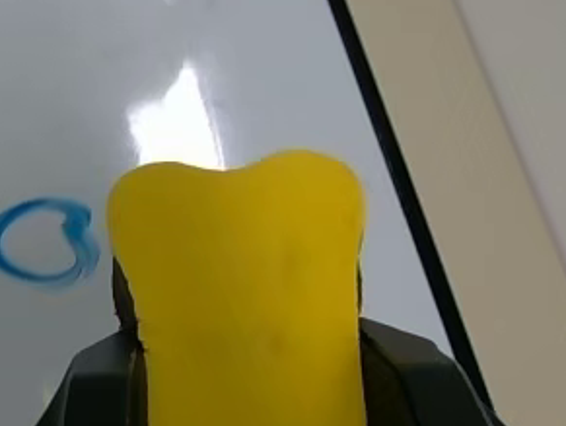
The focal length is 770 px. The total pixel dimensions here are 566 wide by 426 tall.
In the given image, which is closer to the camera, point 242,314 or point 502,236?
point 242,314

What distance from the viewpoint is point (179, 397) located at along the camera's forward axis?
81mm

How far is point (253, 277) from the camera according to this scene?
0.09m

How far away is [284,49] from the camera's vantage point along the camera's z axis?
18.8 centimetres

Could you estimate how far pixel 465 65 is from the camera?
0.696 ft

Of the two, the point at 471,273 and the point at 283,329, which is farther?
the point at 471,273

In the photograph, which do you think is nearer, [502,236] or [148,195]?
[148,195]

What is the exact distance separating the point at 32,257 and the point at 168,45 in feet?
0.20

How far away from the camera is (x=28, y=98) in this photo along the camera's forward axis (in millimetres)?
175

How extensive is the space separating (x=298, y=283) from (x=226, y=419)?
0.02m

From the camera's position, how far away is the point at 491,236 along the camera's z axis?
0.643ft

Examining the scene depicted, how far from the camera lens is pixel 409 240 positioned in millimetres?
180

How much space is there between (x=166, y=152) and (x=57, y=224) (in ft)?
0.10

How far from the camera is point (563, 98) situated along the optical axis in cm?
21.6

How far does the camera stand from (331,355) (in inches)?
3.40

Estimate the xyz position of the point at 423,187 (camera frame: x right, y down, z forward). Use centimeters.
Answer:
(3.4, -0.6, 19.6)

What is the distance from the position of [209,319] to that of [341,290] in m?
0.02

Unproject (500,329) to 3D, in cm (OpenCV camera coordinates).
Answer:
(5.1, 2.8, 18.9)

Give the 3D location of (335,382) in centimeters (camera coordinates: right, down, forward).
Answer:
(0.6, 1.9, 8.5)

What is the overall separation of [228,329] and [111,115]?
0.10m
